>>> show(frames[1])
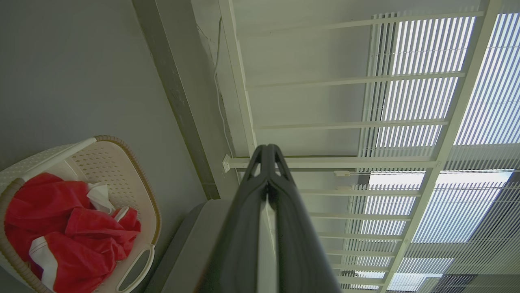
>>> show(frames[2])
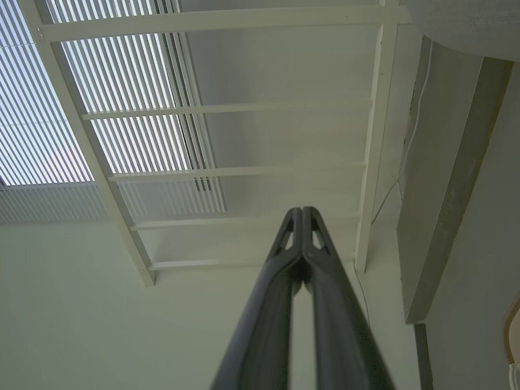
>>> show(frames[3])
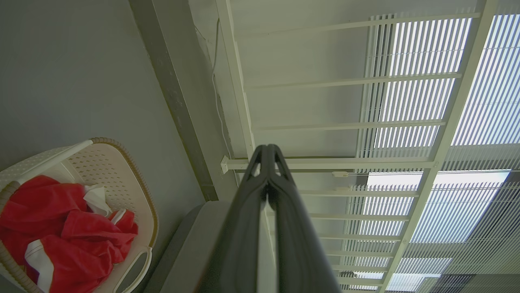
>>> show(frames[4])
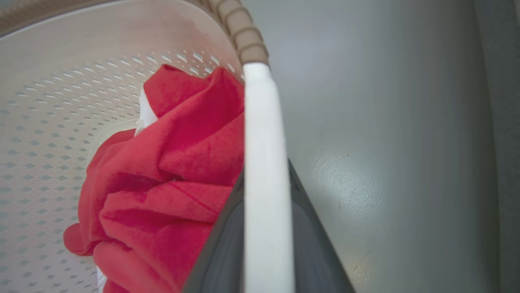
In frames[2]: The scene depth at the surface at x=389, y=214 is 102.0 cm.
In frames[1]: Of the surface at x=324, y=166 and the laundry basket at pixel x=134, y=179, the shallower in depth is the laundry basket at pixel x=134, y=179.
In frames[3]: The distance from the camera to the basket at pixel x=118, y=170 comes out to 40.4 cm.
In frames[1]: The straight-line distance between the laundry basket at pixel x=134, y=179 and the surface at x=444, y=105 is 105.6 cm.
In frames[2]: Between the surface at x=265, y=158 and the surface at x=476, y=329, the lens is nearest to the surface at x=476, y=329.
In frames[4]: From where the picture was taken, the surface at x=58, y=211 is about 21.9 cm away.
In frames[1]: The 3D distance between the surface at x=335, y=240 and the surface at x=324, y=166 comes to 65.1 cm.
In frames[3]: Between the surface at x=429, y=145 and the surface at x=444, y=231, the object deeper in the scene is the surface at x=444, y=231.
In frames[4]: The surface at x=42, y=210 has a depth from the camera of 20.7 cm.
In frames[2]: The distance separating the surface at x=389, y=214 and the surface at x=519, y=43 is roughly 93.0 cm.
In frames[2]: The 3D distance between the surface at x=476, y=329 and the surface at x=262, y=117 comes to 91.9 cm.
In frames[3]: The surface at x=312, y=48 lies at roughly 88.2 cm from the camera.
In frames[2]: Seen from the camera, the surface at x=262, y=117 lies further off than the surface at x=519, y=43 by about 79.4 cm.
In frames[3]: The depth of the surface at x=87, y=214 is 35.1 cm.
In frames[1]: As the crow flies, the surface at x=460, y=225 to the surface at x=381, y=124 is 102.5 cm.
